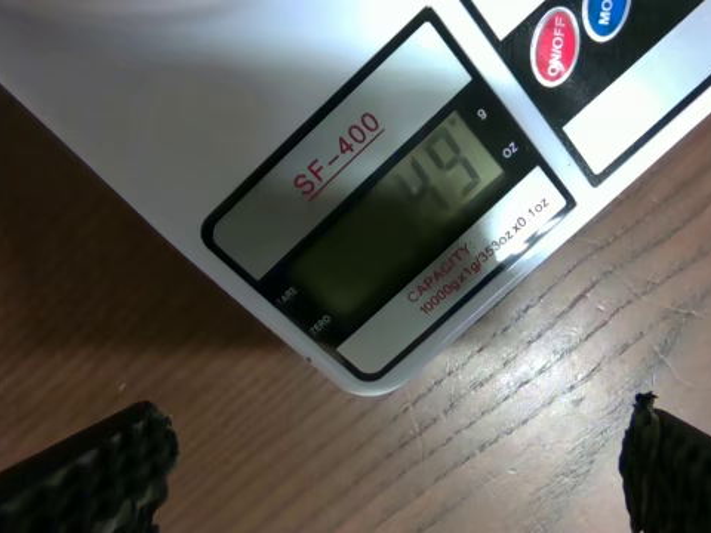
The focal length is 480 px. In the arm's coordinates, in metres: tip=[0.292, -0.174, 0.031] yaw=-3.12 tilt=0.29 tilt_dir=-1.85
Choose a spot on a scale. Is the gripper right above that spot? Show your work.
Scale: pixel (366, 148)
Going straight down, the gripper lands at: (389, 384)
Error right in the image ≈ -0.005 m
Error up in the image ≈ 0.057 m
Image right, in the arm's axes = (cos(yaw), sin(yaw)) = (cos(-3.12), sin(-3.12)) = (-1.000, -0.022)
Image up, in the arm's axes = (-sin(yaw), cos(yaw)) = (0.022, -1.000)
Move = error right * image right + error up * image up = -0.005 * (-1.000, -0.022) + 0.057 * (0.022, -1.000) = (0.006, -0.057) m
Target = tip + move = (0.292, -0.174) + (0.006, -0.057) = (0.298, -0.231) m
Distance to move = sqrt(0.006^2 + (-0.057)^2) = 0.057 m
Lined up (within 0.02 m)? 0.057 >= 0.02, so no
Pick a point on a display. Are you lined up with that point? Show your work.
Display: pixel (416, 209)
Going straight down, the gripper lands at: (389, 384)
Error right in the image ≈ 0.006 m
Error up in the image ≈ 0.044 m
Image right, in the arm's axes = (cos(yaw), sin(yaw)) = (cos(-3.12), sin(-3.12)) = (-1.000, -0.022)
Image up, in the arm's axes = (-sin(yaw), cos(yaw)) = (0.022, -1.000)
Move = error right * image right + error up * image up = 0.006 * (-1.000, -0.022) + 0.044 * (0.022, -1.000) = (-0.005, -0.044) m
Target = tip + move = (0.292, -0.174) + (-0.005, -0.044) = (0.287, -0.218) m
Distance to move = sqrt((-0.005)^2 + (-0.044)^2) = 0.044 m
Lined up (within 0.02 m)? 0.044 >= 0.02, so no
